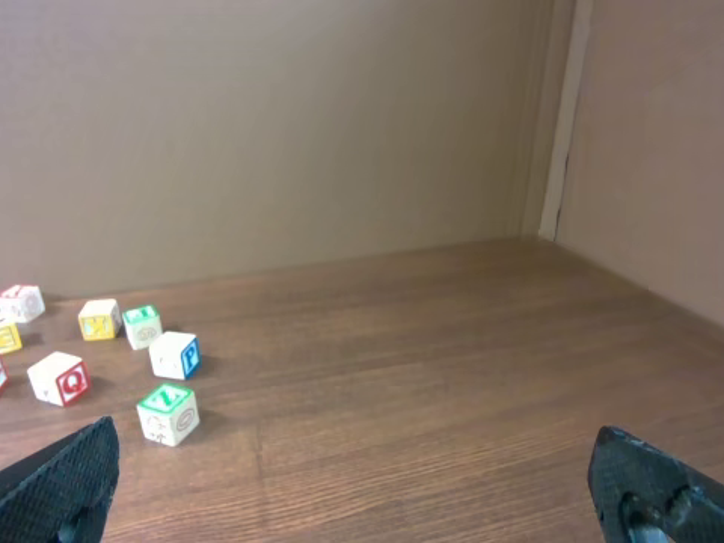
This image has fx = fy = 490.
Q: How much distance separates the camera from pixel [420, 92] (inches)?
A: about 24.3 in
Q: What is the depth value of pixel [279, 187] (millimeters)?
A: about 604 mm
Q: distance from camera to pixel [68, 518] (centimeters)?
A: about 8.0 cm
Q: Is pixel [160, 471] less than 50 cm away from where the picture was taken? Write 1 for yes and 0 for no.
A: 1
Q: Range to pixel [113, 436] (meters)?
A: about 0.094 m
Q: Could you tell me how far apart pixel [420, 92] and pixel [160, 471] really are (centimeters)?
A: about 50.8 cm
